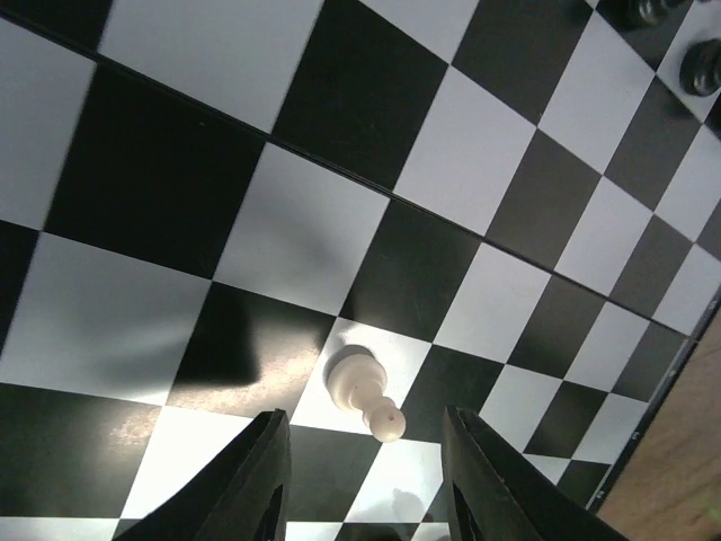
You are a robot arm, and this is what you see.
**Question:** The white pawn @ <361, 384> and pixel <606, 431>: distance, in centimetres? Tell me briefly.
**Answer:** The estimated distance from pixel <606, 431> to the white pawn @ <361, 384> is 13.1 cm.

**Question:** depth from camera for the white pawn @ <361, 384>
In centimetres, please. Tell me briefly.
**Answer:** Relative to the camera, the white pawn @ <361, 384> sits at a depth of 10.8 cm.

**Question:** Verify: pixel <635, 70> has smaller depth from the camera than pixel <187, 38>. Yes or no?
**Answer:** no

